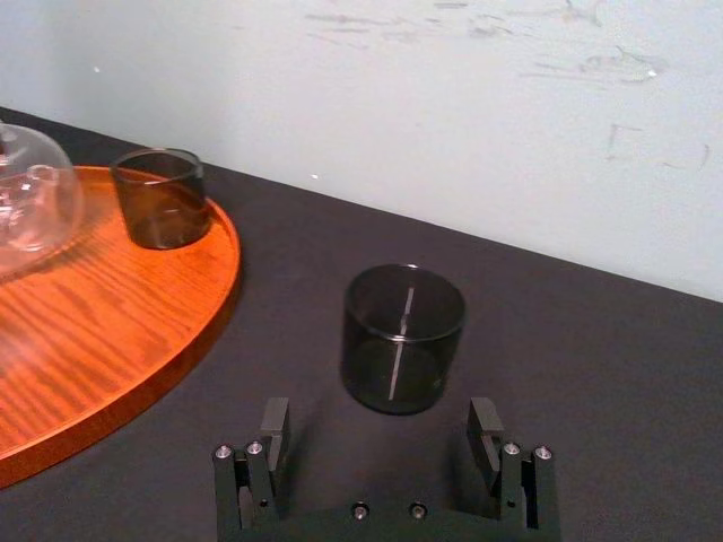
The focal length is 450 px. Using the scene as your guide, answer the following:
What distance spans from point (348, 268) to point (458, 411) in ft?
0.499

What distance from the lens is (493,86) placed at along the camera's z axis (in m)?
0.356

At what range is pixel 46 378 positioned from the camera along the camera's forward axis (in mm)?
245

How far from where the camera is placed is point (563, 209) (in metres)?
0.381

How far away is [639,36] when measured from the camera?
302 millimetres

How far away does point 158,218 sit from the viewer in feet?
1.111

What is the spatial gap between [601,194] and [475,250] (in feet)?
0.364

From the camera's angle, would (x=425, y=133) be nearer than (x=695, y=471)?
No

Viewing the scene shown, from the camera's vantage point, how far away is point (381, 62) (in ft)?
1.254

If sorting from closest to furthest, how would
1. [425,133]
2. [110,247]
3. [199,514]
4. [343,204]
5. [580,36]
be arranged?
[199,514], [580,36], [110,247], [425,133], [343,204]

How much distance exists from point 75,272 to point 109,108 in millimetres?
318

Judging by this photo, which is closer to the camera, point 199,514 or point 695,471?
point 199,514

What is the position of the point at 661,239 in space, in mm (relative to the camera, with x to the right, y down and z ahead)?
(243, -31, 361)

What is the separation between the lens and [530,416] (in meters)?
0.253

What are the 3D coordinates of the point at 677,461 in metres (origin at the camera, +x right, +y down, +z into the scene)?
(0.167, 0.098, 0.235)

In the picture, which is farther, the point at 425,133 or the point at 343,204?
the point at 343,204

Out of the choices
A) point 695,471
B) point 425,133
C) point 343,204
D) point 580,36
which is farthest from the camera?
point 343,204

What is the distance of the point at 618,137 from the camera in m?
0.337

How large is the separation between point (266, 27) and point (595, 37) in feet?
0.917

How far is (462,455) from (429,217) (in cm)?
25.8

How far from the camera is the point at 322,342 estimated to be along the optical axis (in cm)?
28.9

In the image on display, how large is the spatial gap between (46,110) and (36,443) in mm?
569

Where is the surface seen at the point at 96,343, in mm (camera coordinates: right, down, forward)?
(-163, 40, 269)
